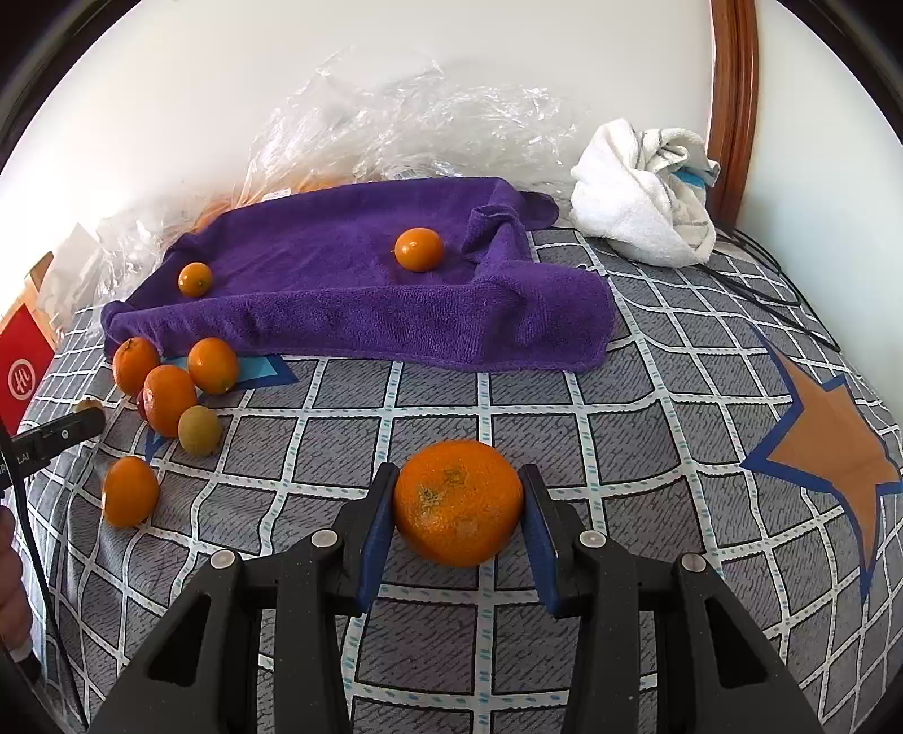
Query: Hey, how wide's the big orange (millimetres)?
Result: Around 38 millimeters
Query: Depth-wise, which is further back, the big orange or the purple towel?
Result: The purple towel
Query: From where this photo was taken, how far away is the white cloth (millimetres)?
Result: Around 201 millimeters
